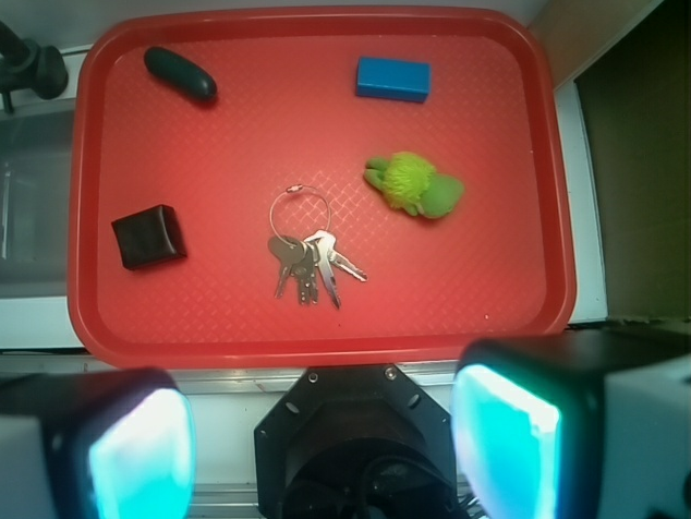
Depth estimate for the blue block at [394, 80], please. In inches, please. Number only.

11.7

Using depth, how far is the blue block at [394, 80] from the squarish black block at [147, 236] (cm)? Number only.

23.5

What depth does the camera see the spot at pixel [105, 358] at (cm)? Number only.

26.4

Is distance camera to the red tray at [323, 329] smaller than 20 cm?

Nope.

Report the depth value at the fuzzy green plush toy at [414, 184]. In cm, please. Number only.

27.1

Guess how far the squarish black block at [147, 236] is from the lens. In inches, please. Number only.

10.5

